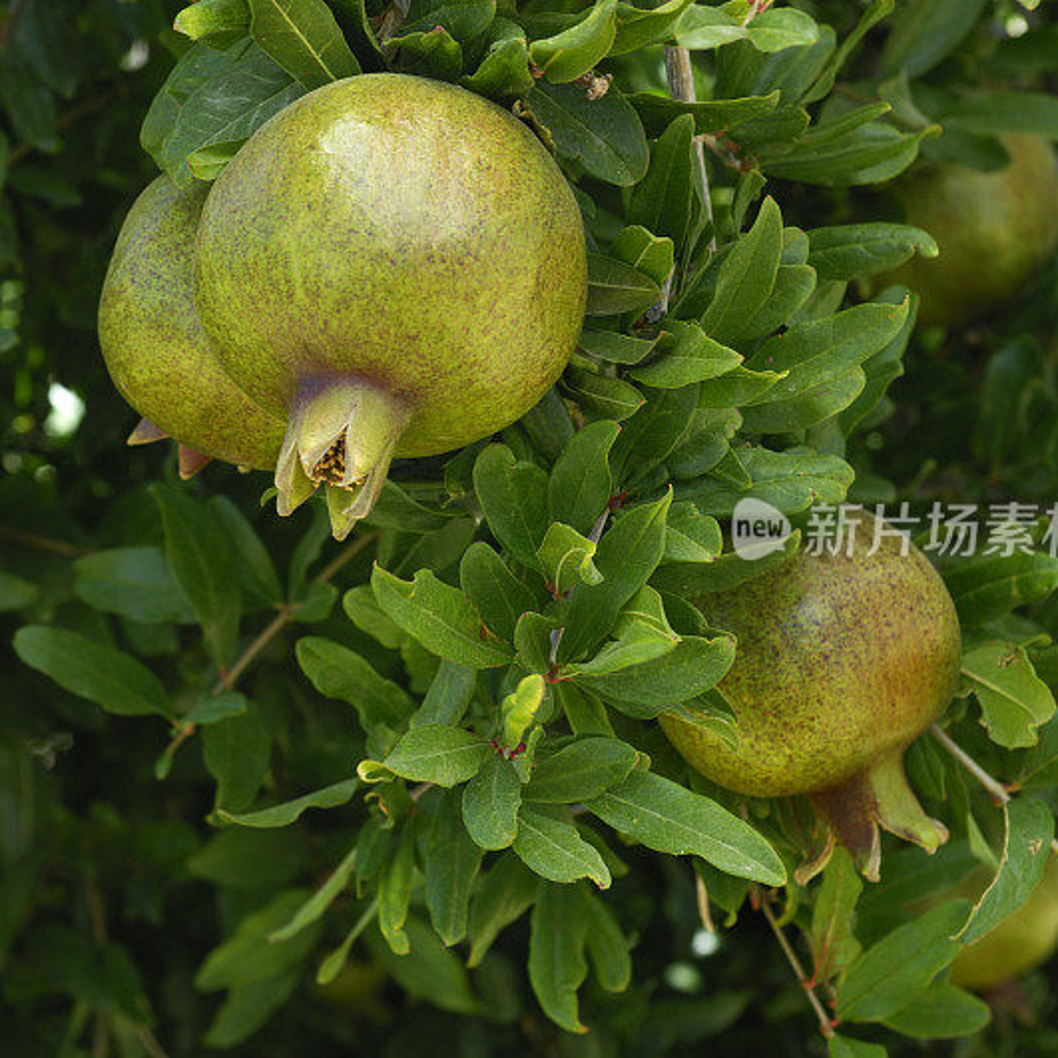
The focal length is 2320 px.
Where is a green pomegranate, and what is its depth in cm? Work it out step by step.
Pixel: (387, 277)
Opposite edges: (335, 532), (447, 86)
Span in the image = √((447 − 335)² + (532 − 86)²) = 460 px
True span ≈ 9.4 cm
Depth = focal length × true span / span in the image = 2320 × 9.4 / 460 = 47.4 cm
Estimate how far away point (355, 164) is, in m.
0.465
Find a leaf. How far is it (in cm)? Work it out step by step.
Pixel: (686, 827)
Opposite edges: (600, 793), (786, 869)
Span in the image = √((786 − 600)² + (869 − 793)²) = 201 px
True span ≈ 4.4 cm
Depth = focal length × true span / span in the image = 2320 × 4.4 / 201 = 50.8 cm
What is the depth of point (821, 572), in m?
0.552
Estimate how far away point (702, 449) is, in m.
0.543
